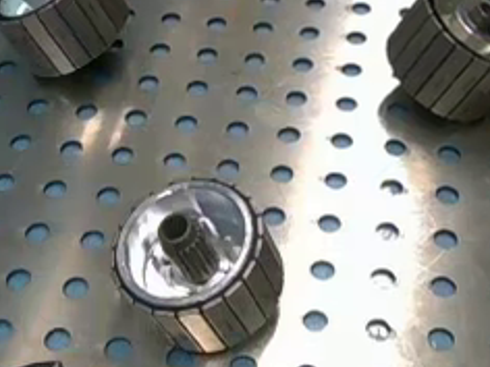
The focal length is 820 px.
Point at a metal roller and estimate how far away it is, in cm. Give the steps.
Location: (196, 260)
Edges: (141, 202), (263, 324)
Size in the image = √((263 - 141)² + (324 - 202)²) = 173 px
Actual size ≈ 4.1 cm
Distance from the camera = focal length · actual size / size in the image = 820 · 4.1 / 173 = 19.4 cm
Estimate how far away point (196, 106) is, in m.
0.249
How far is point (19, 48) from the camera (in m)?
0.247
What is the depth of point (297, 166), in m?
0.236
